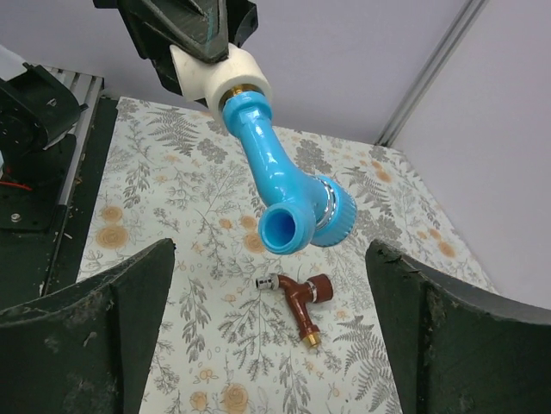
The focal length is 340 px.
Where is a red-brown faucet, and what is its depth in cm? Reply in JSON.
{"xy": [316, 291], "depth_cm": 46.0}
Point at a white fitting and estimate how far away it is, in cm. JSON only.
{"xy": [201, 81], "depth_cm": 19.6}
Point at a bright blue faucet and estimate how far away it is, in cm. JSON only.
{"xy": [311, 210], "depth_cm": 14.2}
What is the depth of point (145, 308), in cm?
11.6
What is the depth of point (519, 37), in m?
0.63
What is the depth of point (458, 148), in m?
0.75
